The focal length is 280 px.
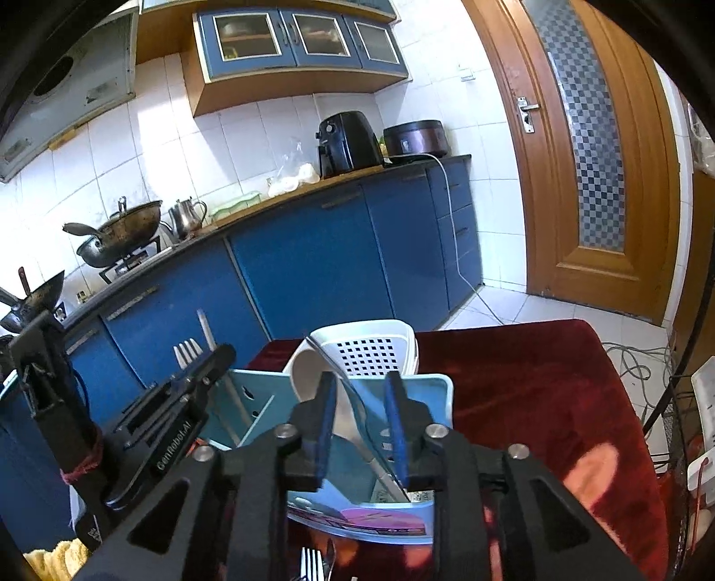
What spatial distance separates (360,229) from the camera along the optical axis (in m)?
0.873

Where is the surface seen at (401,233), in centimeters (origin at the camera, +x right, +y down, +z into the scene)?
(16.1, -28.8, 100.2)

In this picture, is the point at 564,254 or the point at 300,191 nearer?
the point at 300,191

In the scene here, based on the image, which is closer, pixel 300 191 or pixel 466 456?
pixel 466 456

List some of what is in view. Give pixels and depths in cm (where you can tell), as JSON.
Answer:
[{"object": "white spoon", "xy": [313, 376]}, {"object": "dark red cloth", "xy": [527, 385], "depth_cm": 26.0}]

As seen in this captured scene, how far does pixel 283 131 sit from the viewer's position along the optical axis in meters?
1.078

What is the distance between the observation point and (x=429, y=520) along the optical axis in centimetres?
12.5

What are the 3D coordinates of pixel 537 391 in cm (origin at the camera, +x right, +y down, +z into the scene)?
(19.8, 9.0, 24.6)

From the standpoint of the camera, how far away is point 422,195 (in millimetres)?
1041

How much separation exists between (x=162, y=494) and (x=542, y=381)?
337 mm

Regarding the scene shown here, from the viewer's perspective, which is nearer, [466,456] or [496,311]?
[466,456]

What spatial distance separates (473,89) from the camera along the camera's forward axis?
939mm

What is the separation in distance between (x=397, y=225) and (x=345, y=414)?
92.3 cm

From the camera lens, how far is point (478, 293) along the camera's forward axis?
1.506 m

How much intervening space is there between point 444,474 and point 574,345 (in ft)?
1.110

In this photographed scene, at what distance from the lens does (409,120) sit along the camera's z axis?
1308mm

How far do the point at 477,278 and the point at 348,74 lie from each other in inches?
51.64

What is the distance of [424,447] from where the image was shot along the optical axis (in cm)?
7.5
